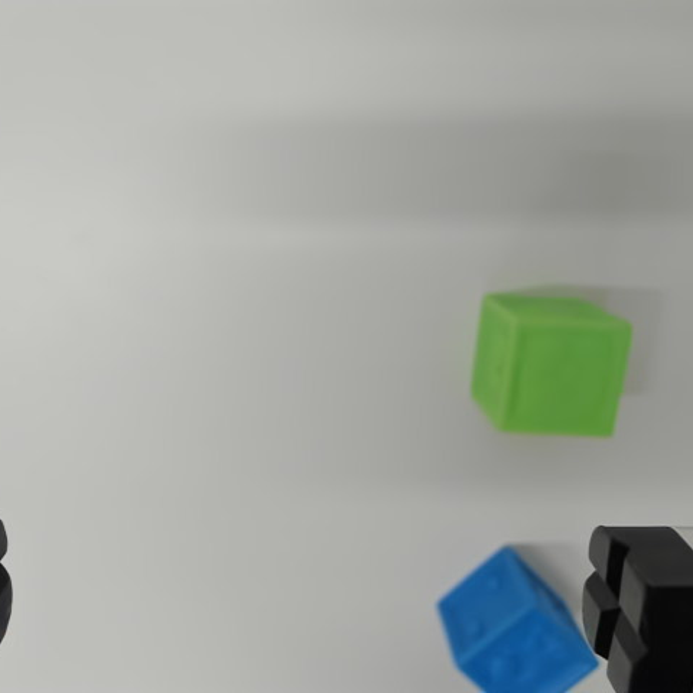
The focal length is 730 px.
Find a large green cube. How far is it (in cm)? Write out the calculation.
Location: (553, 354)
Edge pixels: (476, 358), (625, 372)
Size in the image = sqrt((625 - 476)^2 + (372 - 358)^2) = 150 px
True size: about 7.1 cm
Depth = focal length * true size / size in the image = 730 * 7.1 / 150 = 34.6 cm
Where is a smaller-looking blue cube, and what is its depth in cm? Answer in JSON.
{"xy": [514, 635], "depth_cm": 36.8}
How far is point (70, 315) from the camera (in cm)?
37.8
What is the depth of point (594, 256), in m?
0.378
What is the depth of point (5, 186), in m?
0.363
